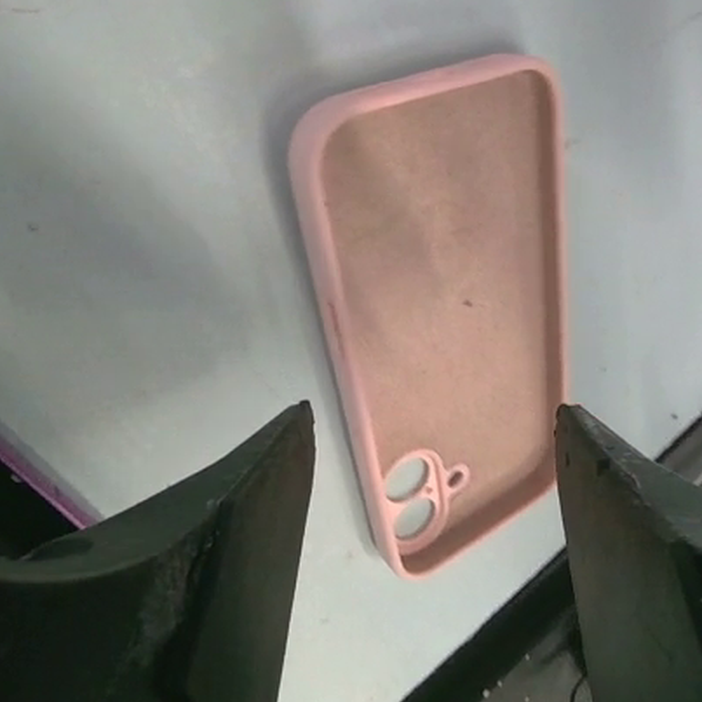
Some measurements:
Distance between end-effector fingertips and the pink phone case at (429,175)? Roughly 6.6cm
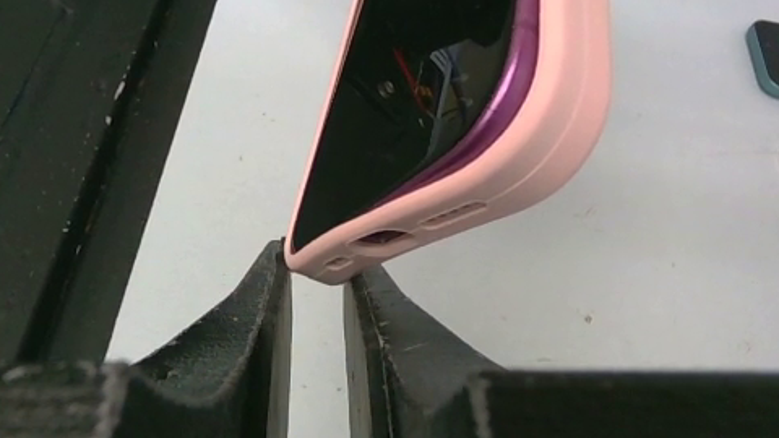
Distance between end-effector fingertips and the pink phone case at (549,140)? Roughly 8.1cm
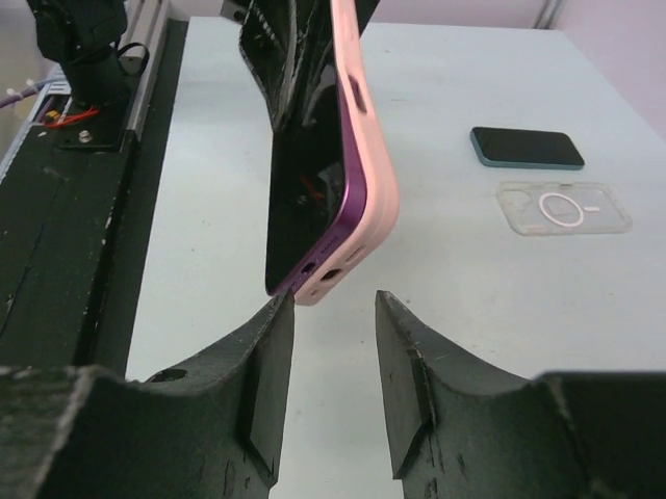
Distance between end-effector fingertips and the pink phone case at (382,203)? Roughly 4.4cm
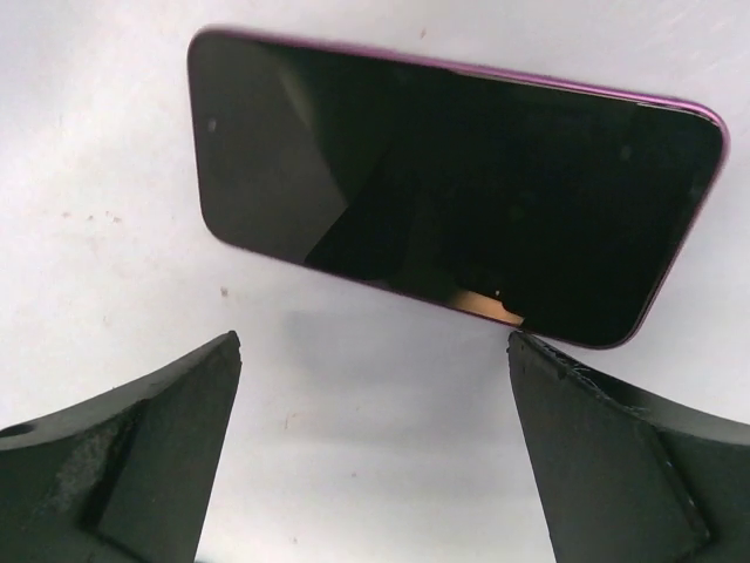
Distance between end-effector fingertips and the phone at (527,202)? Roughly 6.3cm
